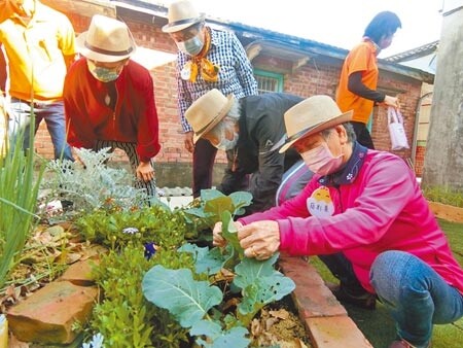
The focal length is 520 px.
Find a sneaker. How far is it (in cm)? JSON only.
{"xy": [353, 299], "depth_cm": 243.8}
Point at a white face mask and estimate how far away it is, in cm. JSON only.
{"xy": [322, 160], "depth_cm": 203.5}
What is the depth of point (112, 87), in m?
2.799
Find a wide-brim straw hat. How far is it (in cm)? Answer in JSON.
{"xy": [312, 118], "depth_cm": 199.9}
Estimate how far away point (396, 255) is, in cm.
188.9
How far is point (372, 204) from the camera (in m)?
1.839
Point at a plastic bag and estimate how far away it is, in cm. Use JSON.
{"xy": [396, 130], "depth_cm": 341.2}
